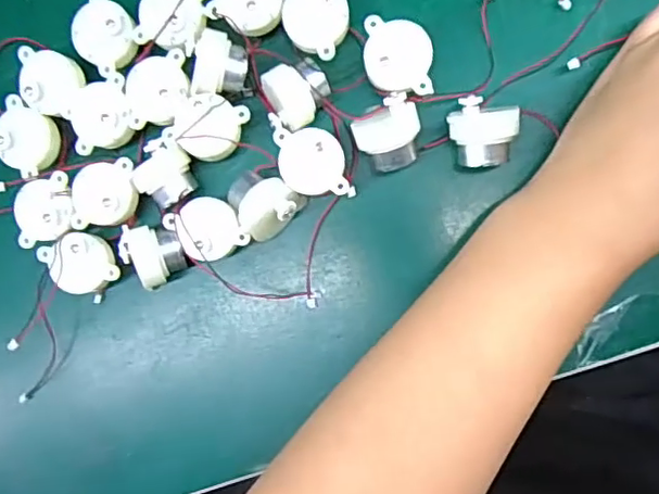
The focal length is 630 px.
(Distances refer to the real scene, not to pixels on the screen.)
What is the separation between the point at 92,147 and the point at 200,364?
13.0 cm

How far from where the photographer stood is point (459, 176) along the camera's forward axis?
33.3cm

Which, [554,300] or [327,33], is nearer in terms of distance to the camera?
[554,300]

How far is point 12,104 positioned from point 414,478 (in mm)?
273

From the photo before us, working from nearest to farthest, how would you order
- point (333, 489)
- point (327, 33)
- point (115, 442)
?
point (333, 489) → point (327, 33) → point (115, 442)

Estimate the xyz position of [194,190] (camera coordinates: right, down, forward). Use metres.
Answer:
(-0.071, -0.029, 0.329)

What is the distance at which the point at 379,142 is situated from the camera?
0.320 metres

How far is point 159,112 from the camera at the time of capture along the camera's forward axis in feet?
1.060

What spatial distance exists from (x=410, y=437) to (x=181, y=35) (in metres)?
0.223

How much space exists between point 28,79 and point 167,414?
195 mm

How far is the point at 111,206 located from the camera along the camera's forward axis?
31.8 centimetres

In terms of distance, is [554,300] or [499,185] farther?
[499,185]

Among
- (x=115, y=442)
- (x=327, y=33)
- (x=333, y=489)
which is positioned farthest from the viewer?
(x=115, y=442)

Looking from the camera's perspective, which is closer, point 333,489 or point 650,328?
point 333,489

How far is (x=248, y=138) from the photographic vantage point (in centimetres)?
33.2

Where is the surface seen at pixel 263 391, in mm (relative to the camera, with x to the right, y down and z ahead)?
(-37, 81, 345)

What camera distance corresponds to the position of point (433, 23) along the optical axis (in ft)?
1.106

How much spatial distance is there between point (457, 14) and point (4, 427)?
337mm

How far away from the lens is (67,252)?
316 mm

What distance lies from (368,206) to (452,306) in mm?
80

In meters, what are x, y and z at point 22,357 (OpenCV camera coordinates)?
(-0.172, 0.062, 0.339)

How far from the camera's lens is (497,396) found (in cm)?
27.0

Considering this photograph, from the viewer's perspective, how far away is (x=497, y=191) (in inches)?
13.11
